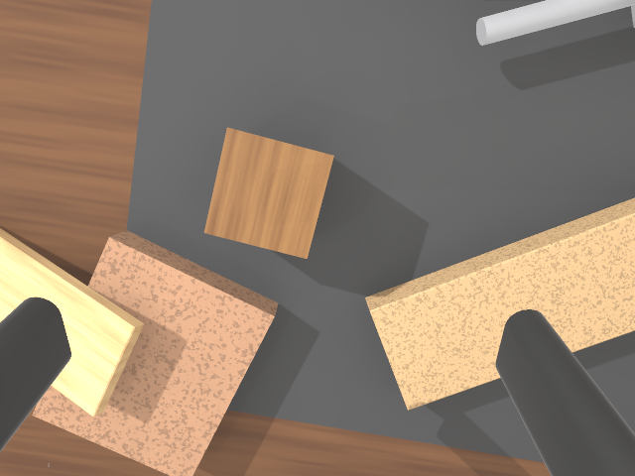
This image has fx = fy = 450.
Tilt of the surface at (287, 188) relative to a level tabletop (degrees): 0
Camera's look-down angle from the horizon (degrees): 80
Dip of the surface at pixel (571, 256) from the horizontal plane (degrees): 0
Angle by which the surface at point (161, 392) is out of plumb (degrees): 90
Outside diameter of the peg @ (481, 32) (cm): 1.0
